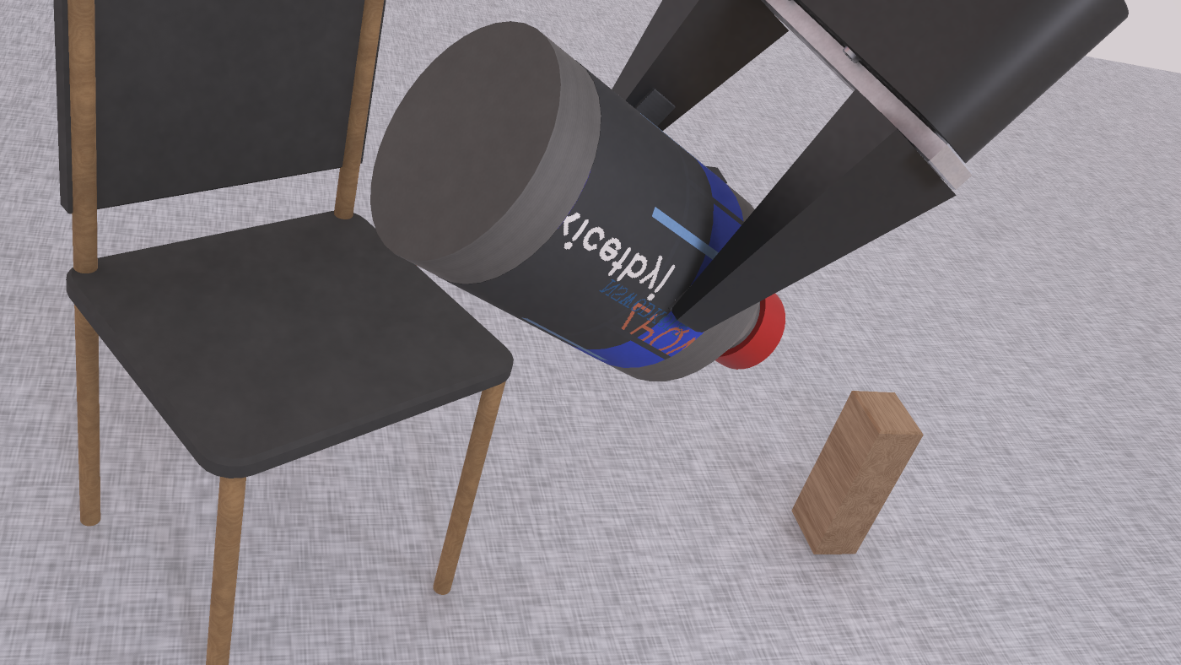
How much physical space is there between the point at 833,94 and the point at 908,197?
12.804 feet

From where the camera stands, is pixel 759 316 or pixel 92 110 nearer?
pixel 759 316

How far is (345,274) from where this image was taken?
148.9cm

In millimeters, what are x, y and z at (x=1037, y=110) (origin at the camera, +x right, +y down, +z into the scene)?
(1855, -920, 4463)

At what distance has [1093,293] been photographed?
316.4cm

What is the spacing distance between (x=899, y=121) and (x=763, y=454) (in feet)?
6.36

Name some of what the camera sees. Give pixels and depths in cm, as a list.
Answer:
- bottle (561, 206): 25.1 cm

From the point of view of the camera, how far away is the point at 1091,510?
2284 millimetres

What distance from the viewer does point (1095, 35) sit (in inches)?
9.64

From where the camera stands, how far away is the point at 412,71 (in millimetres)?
3213

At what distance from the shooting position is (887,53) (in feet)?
0.86

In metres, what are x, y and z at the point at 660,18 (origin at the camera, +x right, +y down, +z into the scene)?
(0.021, -0.093, 0.318)

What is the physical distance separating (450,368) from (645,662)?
0.60 metres

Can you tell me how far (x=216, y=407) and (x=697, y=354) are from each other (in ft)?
3.35

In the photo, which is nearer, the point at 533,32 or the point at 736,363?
the point at 533,32

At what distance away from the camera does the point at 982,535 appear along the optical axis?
2123mm

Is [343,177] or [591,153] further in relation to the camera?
[343,177]

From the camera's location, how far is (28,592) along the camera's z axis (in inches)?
58.81
